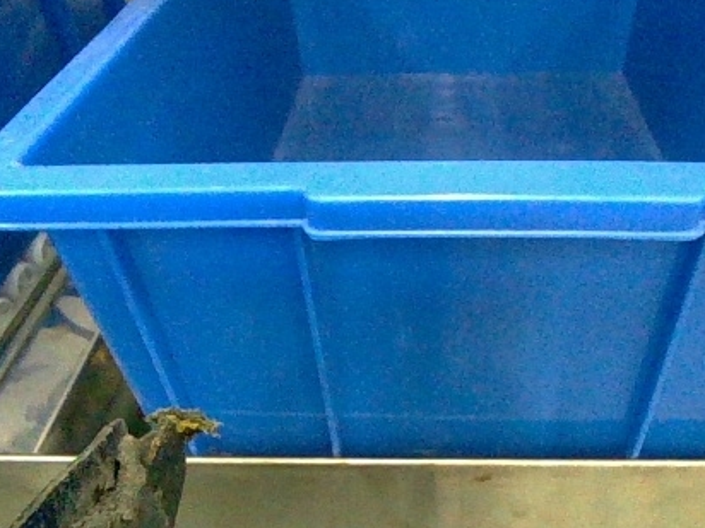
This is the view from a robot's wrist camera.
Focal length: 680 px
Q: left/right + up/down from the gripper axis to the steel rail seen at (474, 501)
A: 0.6 inches to the right, 6.0 inches down
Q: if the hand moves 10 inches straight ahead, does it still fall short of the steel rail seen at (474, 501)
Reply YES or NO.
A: NO
